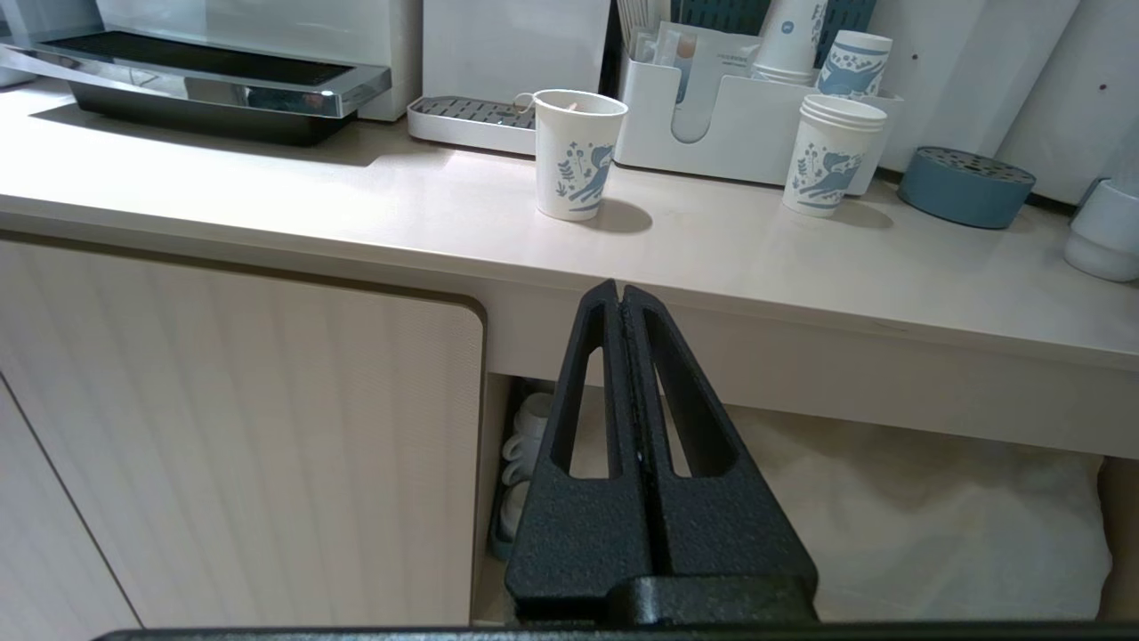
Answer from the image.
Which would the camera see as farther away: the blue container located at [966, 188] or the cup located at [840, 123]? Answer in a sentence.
Between the blue container located at [966, 188] and the cup located at [840, 123], the greater distance from the camera belongs to the blue container.
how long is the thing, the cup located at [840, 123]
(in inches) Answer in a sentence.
The object referred to as the cup located at [840, 123] is roughly 4.4 inches long.
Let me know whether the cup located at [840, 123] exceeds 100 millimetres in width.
no
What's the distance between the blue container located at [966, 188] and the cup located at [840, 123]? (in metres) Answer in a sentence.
The actual distance between the blue container located at [966, 188] and the cup located at [840, 123] is close to 0.189 metres.
